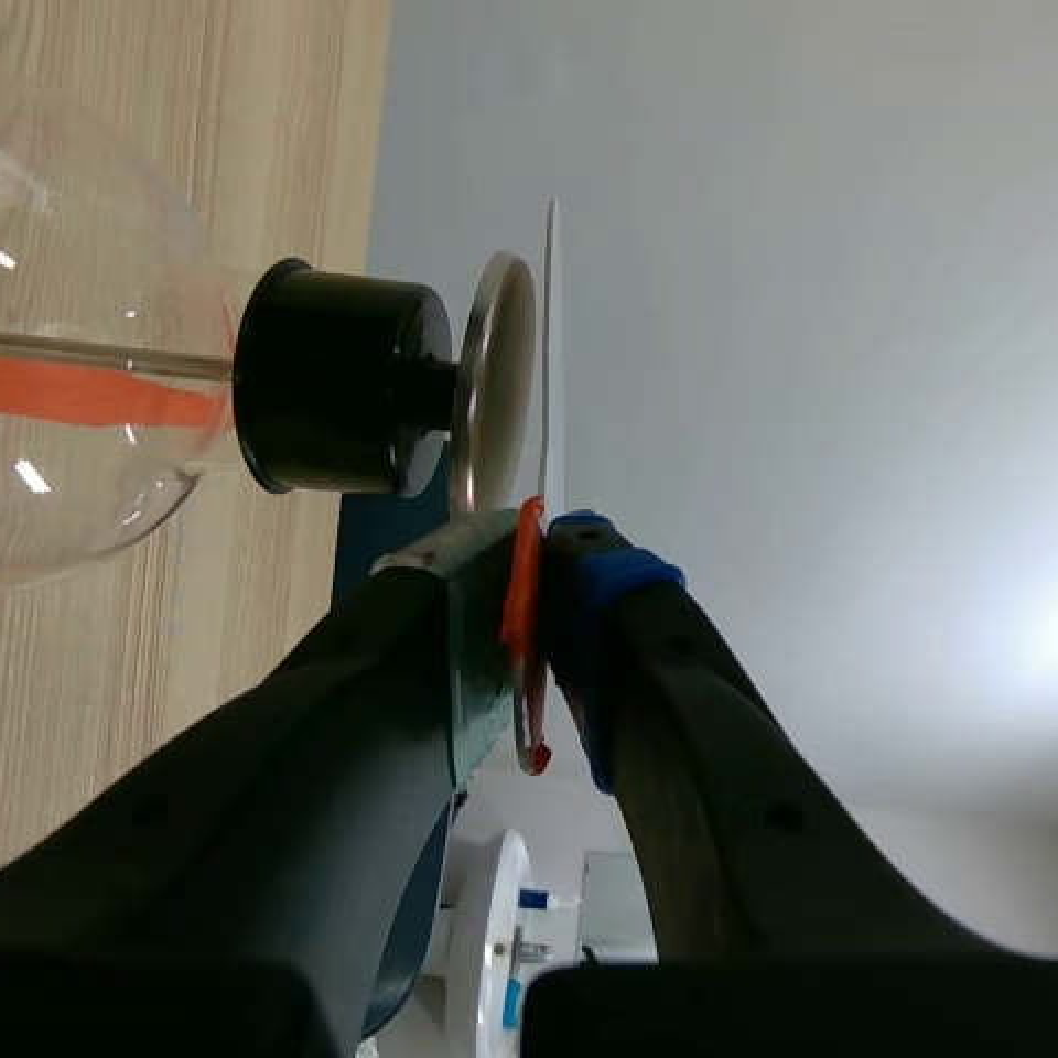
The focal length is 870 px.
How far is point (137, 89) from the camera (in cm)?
27.9
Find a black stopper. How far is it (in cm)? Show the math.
Position in the image: (340, 373)
Edges: (234, 373), (454, 380)
Size in the image = sqrt((454 - 234)^2 + (380 - 373)^2) = 220 px
Real size: about 3.4 cm
Depth = focal length * real size / size in the image = 870 * 3.4 / 220 = 13.4 cm
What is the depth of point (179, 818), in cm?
6.3
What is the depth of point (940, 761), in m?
2.44
